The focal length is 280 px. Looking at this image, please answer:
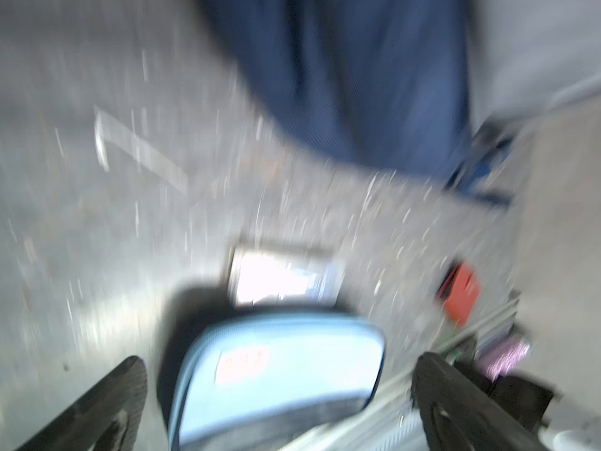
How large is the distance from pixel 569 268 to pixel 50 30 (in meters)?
0.885

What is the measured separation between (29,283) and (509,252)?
77.0 centimetres

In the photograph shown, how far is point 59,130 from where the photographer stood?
0.539ft

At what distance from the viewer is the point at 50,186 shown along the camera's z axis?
0.167 meters

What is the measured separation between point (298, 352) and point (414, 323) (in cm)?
25.8

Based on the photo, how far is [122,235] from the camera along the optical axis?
196 mm

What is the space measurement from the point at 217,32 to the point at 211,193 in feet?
0.376

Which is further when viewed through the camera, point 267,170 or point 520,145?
point 520,145

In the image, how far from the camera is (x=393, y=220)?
1.234 feet

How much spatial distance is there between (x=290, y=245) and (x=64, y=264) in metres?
0.180

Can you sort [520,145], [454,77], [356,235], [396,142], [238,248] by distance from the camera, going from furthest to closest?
[520,145] → [356,235] → [238,248] → [396,142] → [454,77]

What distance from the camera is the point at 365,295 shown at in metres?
0.372

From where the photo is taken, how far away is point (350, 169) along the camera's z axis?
12.44 inches

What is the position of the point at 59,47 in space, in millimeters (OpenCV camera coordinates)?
(-144, -100, 157)

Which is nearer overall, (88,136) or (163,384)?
(88,136)

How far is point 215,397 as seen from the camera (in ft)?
0.707

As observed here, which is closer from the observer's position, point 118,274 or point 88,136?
point 88,136

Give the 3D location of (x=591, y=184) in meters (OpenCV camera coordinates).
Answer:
(0.573, -0.077, 0.595)

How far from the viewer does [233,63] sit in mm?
218

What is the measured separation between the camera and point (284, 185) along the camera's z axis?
0.268m

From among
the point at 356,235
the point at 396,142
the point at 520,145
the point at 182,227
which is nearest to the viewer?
the point at 396,142

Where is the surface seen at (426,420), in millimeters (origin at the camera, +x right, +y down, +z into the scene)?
(39, 57, 93)

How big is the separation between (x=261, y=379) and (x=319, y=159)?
0.648ft
